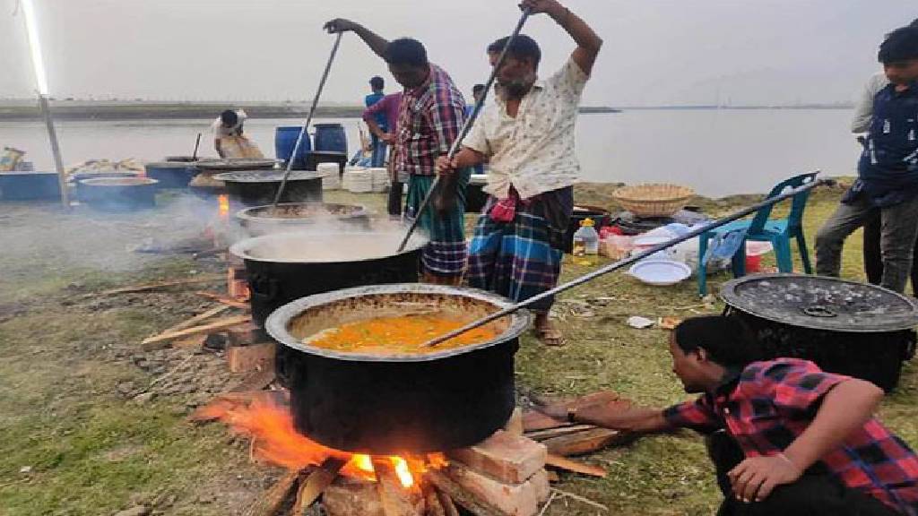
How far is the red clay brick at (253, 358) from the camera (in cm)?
427.7
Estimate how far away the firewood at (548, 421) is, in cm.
331.1
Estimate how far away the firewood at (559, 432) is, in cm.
327.3
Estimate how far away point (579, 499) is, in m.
2.854
